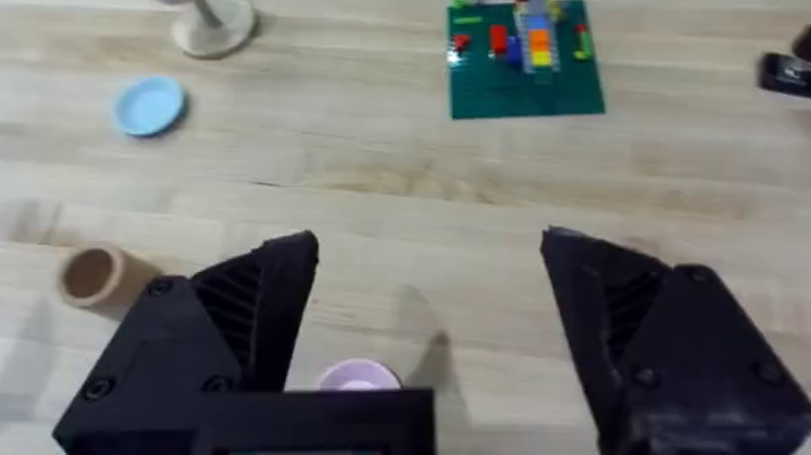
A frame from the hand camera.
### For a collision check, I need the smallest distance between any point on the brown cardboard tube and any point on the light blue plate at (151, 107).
148 millimeters

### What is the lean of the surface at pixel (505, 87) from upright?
89 degrees

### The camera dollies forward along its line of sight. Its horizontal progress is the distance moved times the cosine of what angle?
67 degrees

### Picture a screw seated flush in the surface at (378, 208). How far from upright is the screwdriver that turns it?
0 degrees

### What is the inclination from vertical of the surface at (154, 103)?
87 degrees

